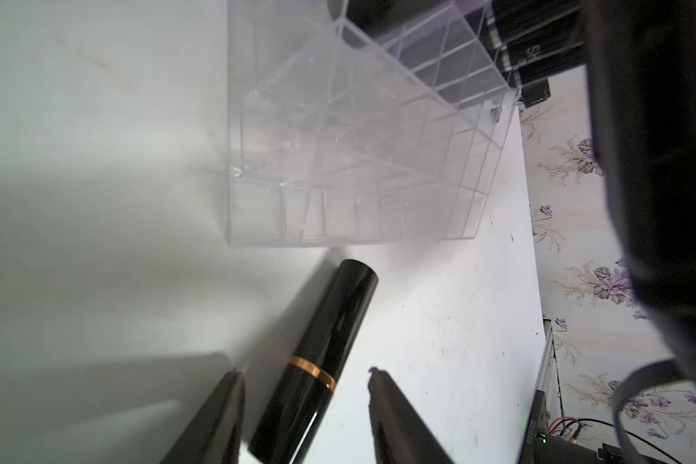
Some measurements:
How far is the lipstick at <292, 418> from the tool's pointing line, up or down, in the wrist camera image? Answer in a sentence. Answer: Seen from the wrist camera, the lipstick at <292, 418> sits off the gripper axis vertically, at 1.3 cm down.
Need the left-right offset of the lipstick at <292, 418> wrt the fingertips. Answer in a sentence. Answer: The left/right gap between the gripper fingers and the lipstick at <292, 418> measures 0.6 cm left.
